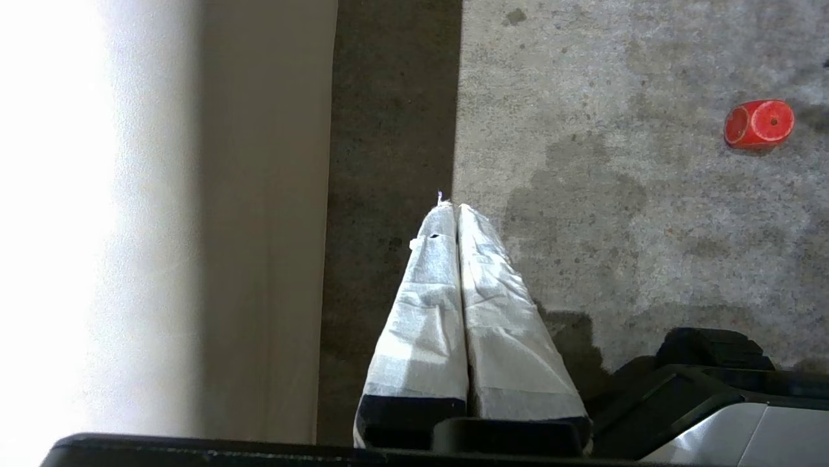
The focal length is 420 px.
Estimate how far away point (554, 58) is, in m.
0.542
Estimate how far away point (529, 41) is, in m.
0.542
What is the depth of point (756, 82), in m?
0.534
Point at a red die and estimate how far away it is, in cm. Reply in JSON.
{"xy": [759, 123], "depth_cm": 49.0}
